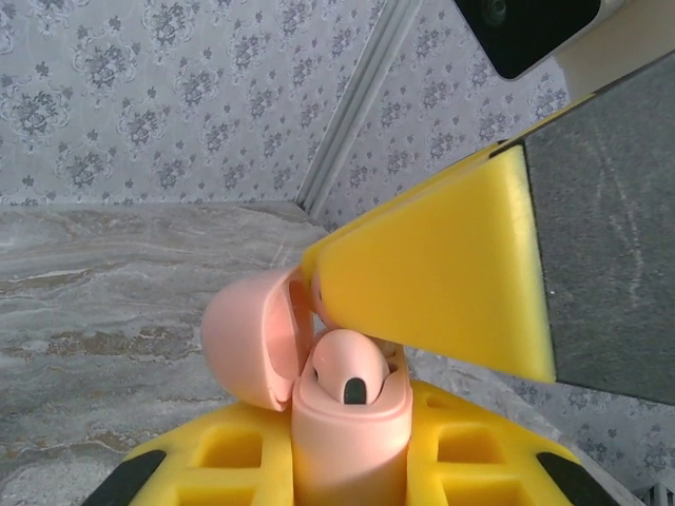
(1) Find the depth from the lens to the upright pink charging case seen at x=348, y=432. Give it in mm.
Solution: Roughly 55 mm.
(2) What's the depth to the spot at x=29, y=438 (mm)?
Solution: Roughly 273 mm.
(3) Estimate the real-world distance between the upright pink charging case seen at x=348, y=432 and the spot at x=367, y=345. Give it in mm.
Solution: Roughly 14 mm.
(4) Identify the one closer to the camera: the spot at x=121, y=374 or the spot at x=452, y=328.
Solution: The spot at x=452, y=328.
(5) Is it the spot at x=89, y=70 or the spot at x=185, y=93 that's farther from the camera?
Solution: The spot at x=185, y=93.
